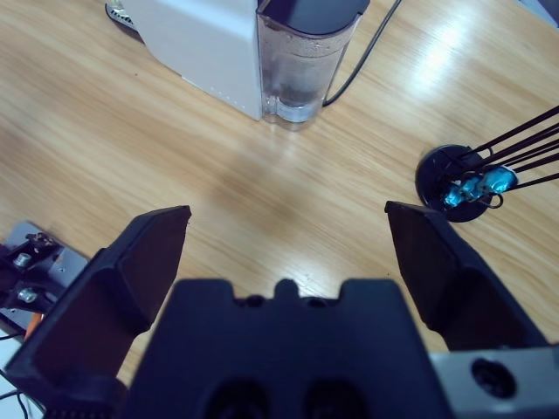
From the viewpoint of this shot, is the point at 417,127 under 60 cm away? yep
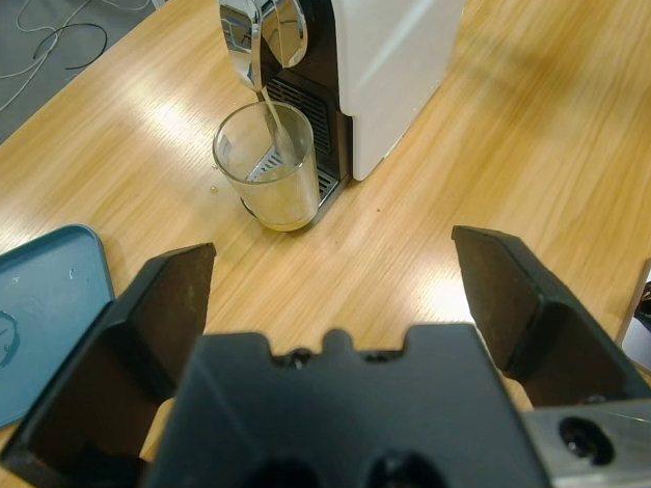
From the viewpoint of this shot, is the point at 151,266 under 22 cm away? yep
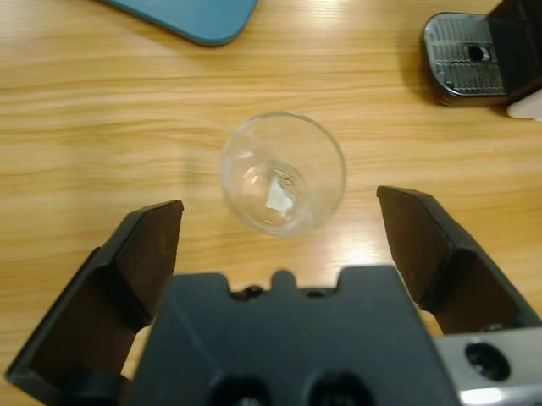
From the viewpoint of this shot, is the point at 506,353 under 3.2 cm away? nope
